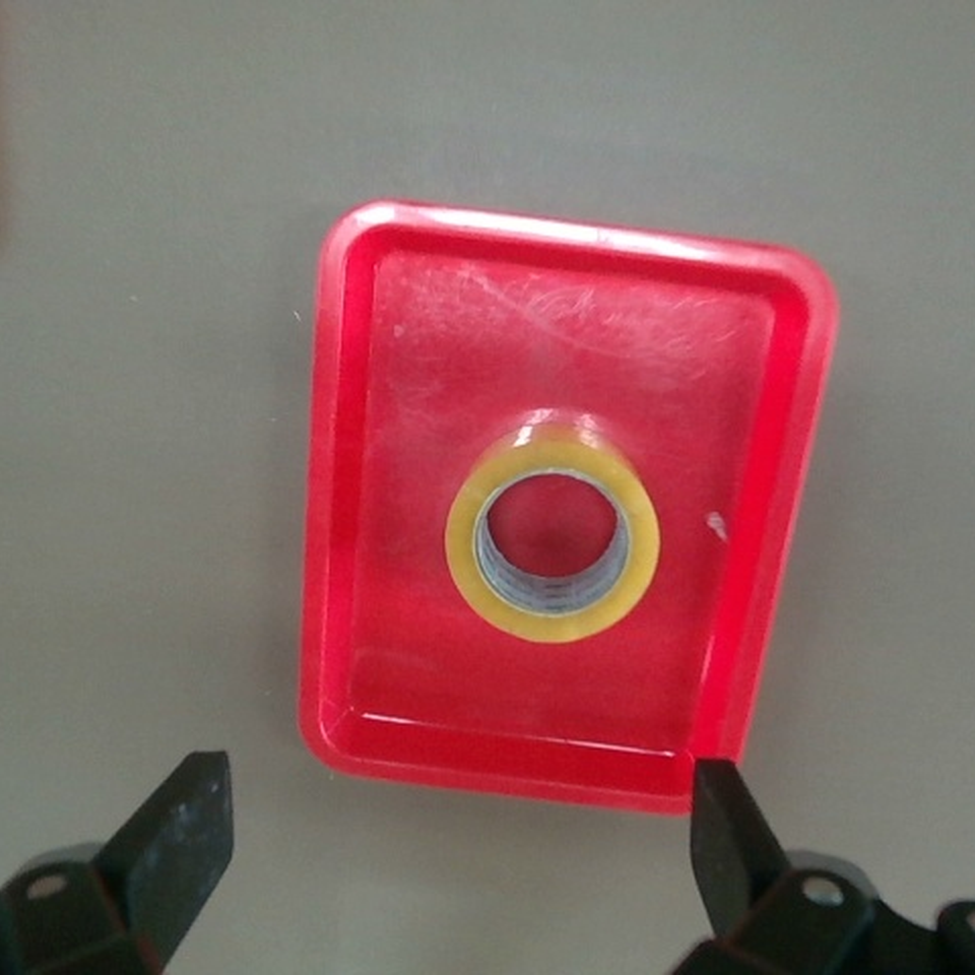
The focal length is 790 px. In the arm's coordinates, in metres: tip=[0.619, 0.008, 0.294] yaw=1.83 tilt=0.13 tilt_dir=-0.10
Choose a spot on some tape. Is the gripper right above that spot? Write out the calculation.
Tape: at (531, 608)
Spot straight below the gripper: (520, 471)
Error right in the image ≈ 0.006 m
Error up in the image ≈ -0.066 m
Image right, in the arm's axes = (cos(yaw), sin(yaw)) = (cos(1.83), sin(1.83)) = (-0.256, 0.967)
Image up, in the arm's axes = (-sin(yaw), cos(yaw)) = (-0.967, -0.256)
Move = error right * image right + error up * image up = 0.006 * (-0.256, 0.967) + (-0.066) * (-0.967, -0.256) = (0.062, 0.023) m
Target = tip + move = (0.619, 0.008) + (0.062, 0.023) = (0.681, 0.031) m
Distance to move = sqrt(0.062^2 + 0.023^2) = 0.066 m
Lined up (within 0.02 m)? 0.066 >= 0.02, so no
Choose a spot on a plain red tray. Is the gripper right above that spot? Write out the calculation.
Plain red tray: at (468, 323)
Spot straight below the gripper: (520, 471)
Error right in the image ≈ -0.028 m
Error up in the image ≈ 0.084 m
Image right, in the arm's axes = (cos(yaw), sin(yaw)) = (cos(1.83), sin(1.83)) = (-0.256, 0.967)
Image up, in the arm's axes = (-sin(yaw), cos(yaw)) = (-0.967, -0.256)
Move = error right * image right + error up * image up = -0.028 * (-0.256, 0.967) + 0.084 * (-0.967, -0.256) = (-0.074, -0.049) m
Target = tip + move = (0.619, 0.008) + (-0.074, -0.049) = (0.545, -0.041) m
Distance to move = sqrt((-0.074)^2 + (-0.049)^2) = 0.089 m
Lined up (within 0.02 m)? 0.089 >= 0.02, so no
